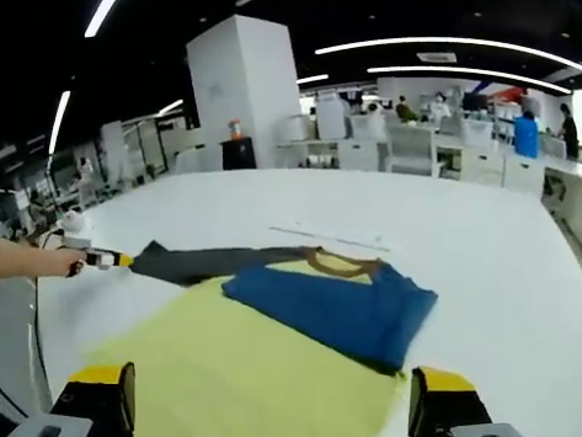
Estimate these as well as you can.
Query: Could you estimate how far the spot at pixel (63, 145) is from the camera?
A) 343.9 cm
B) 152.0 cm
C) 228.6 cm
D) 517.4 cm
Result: A
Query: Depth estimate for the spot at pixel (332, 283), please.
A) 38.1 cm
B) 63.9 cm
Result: A
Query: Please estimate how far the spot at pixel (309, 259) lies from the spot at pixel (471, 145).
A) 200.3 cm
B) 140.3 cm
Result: A
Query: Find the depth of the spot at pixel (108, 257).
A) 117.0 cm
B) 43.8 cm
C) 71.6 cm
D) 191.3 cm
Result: B
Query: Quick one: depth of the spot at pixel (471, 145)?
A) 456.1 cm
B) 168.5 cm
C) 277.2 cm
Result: B
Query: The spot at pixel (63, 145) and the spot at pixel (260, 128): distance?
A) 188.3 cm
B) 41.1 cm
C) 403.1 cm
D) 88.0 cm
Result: C
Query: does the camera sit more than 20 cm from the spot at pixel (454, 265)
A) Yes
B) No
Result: A
